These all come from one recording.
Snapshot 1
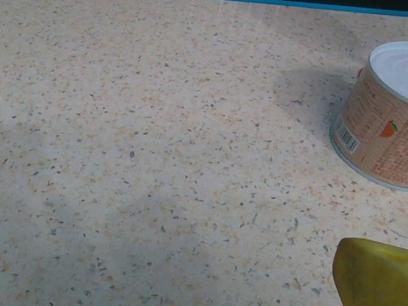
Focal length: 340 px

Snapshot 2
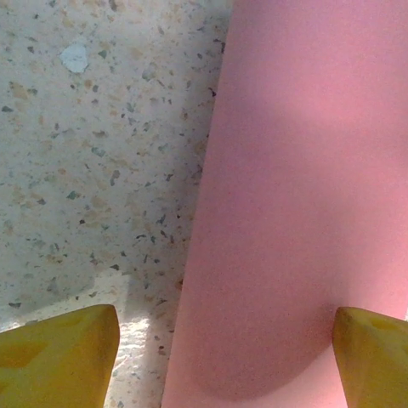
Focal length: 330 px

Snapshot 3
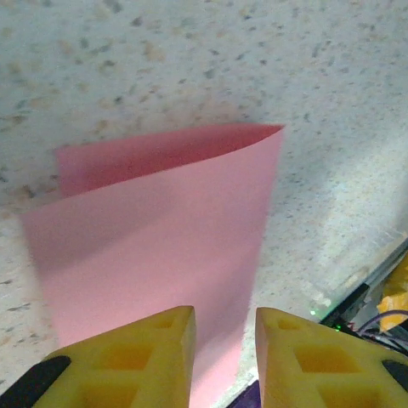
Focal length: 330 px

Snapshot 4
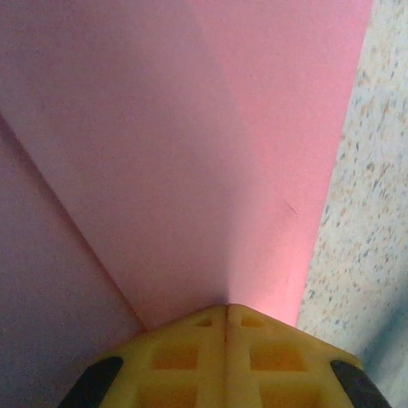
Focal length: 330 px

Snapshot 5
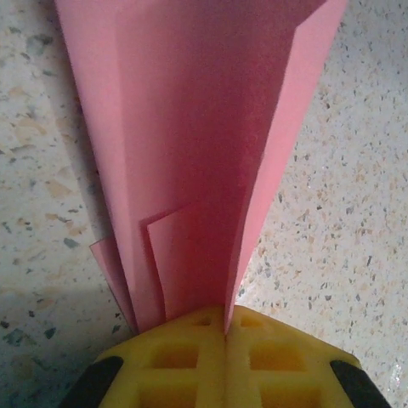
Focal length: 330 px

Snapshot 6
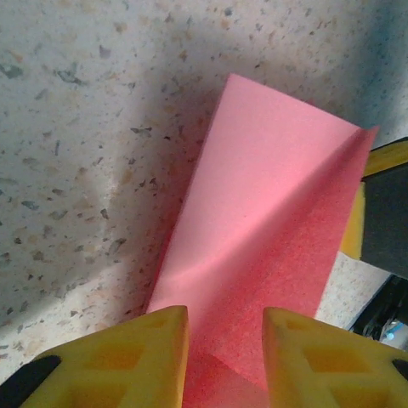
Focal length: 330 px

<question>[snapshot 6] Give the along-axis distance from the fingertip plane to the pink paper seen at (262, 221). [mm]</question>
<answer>41 millimeters</answer>
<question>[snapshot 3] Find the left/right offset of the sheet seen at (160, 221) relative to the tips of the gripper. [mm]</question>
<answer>Left 26 millimeters</answer>
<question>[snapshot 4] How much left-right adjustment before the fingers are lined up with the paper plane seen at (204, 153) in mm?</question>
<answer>Left 4 millimeters</answer>
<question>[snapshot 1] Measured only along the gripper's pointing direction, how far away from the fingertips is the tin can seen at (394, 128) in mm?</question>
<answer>110 millimeters</answer>
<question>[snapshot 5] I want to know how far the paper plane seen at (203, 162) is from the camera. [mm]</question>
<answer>91 millimeters</answer>
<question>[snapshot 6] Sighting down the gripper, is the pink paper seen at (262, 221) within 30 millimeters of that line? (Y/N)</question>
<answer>Y</answer>
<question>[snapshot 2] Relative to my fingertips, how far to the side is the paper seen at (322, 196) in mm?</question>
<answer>Right 25 millimeters</answer>
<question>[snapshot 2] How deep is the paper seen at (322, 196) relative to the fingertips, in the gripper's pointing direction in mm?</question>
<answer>12 millimeters</answer>
